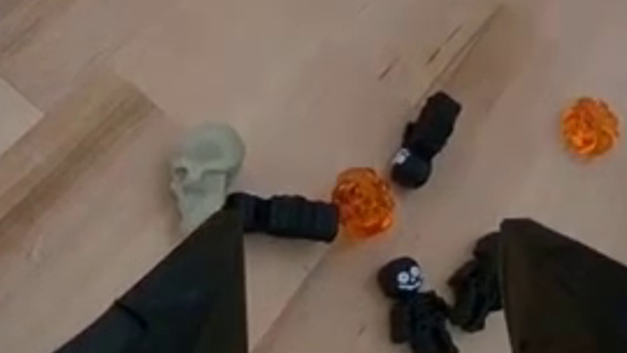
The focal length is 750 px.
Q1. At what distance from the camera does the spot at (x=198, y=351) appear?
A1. I'd estimate 7.3 centimetres.

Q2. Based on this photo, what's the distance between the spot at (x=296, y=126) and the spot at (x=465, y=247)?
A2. Roughly 7.3 centimetres.

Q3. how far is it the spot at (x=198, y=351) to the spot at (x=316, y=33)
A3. It's about 21.2 centimetres.

